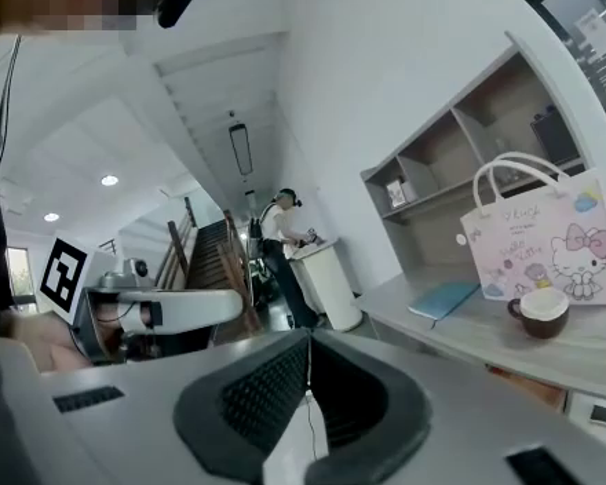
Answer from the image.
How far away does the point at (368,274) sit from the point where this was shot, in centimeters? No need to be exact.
177 centimeters
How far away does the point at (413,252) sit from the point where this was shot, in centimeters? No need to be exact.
103 centimeters
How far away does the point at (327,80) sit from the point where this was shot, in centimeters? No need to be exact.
120 centimeters
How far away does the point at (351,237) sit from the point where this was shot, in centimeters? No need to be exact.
180 centimeters
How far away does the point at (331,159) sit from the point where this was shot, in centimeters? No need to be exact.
162 centimeters
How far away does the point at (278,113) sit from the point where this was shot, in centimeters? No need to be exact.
237 centimeters
